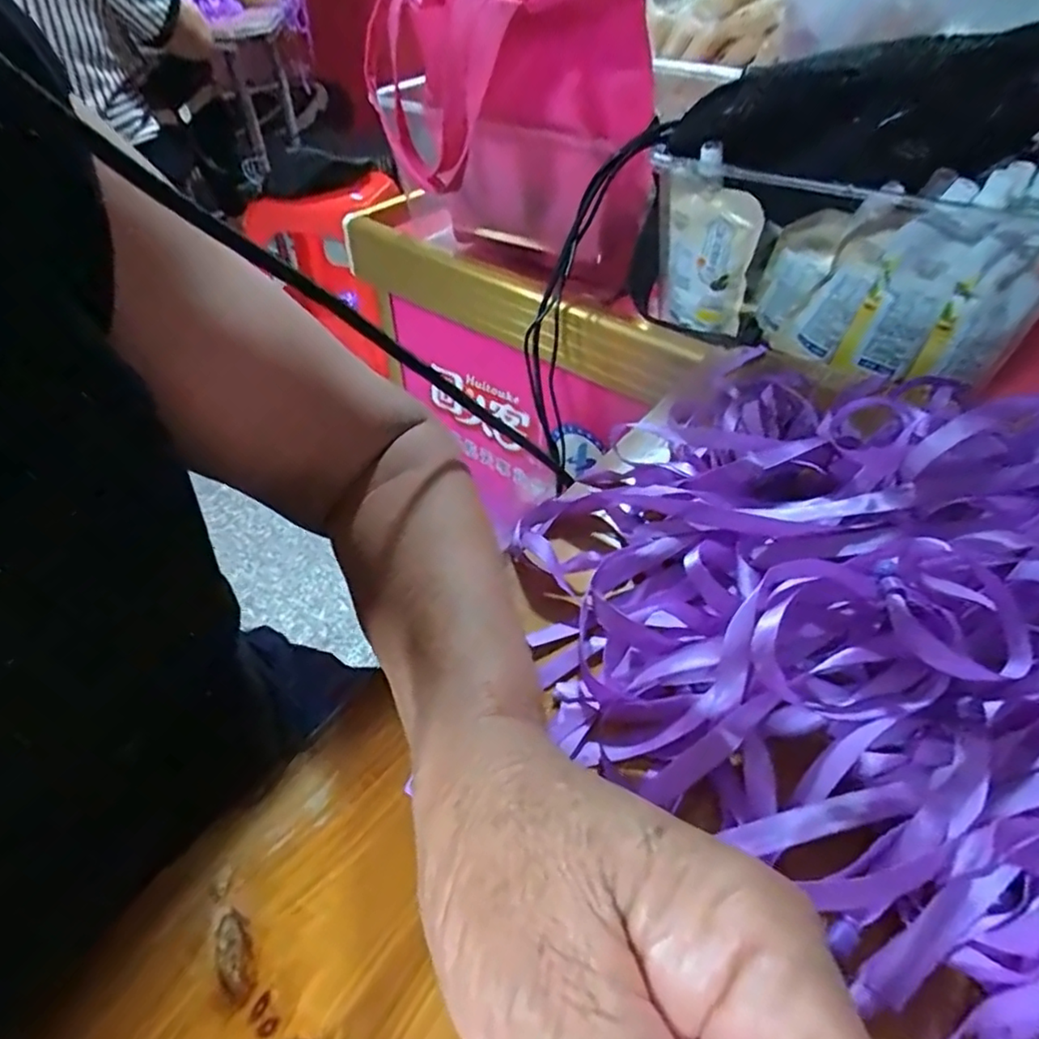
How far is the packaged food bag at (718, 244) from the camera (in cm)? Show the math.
Edge pixels: (712, 183), (712, 334)
Actual span ≈ 11.8 cm
Apparent span = 334 - 183 = 151 px
Focal length ≈ 630 px
Distance = focal length × actual span / apparent span = 630 × 11.8 / 151 = 49.2 cm
